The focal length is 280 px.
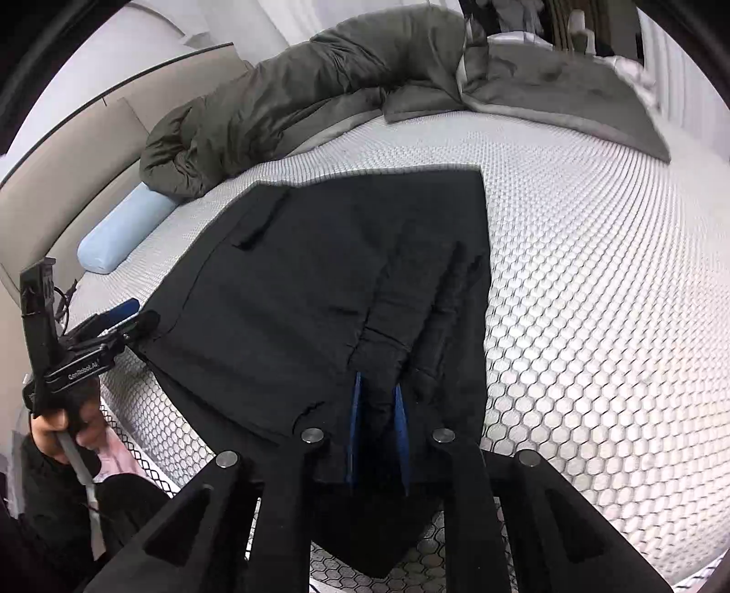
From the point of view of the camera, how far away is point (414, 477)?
6.6 cm

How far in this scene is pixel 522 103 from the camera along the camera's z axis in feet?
1.224

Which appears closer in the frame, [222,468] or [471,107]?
[222,468]

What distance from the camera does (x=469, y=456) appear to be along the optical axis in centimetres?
6.8

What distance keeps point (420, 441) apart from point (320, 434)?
3.0 cm

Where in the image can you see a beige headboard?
[69, 183]

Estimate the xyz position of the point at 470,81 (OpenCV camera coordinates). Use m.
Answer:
(0.213, -0.508, 0.433)

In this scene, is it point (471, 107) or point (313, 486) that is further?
point (471, 107)

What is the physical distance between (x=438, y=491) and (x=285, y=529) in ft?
0.134

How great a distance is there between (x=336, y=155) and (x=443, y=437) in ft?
1.742

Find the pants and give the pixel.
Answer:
(320,292)

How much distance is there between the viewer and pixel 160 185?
609 millimetres

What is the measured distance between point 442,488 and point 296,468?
0.128 feet

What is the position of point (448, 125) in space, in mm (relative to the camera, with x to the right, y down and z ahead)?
(136, -343, 419)

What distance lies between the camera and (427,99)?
0.478m

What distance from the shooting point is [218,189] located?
61.0 centimetres

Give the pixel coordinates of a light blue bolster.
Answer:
(123,228)

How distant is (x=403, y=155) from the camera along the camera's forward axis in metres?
0.385

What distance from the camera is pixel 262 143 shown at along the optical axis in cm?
55.5
